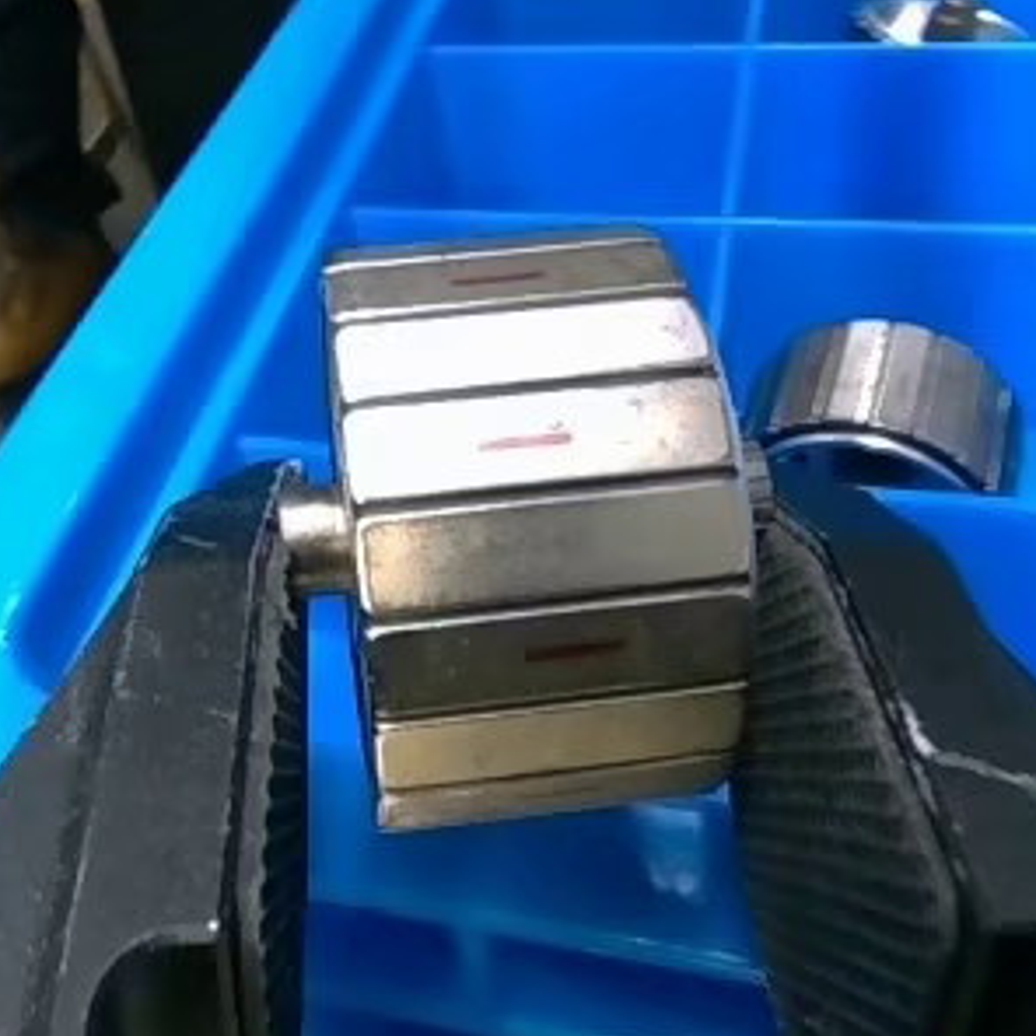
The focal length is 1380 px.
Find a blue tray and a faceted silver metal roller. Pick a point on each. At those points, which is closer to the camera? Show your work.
Blue tray: at (694, 78), depth ≈ 20.7 cm
Faceted silver metal roller: at (533, 526), depth ≈ 8.2 cm
Compare the depths: 8.2 < 20.7
Answer: faceted silver metal roller
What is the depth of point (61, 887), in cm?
6.3
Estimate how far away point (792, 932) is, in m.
0.076
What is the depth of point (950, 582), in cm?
7.7
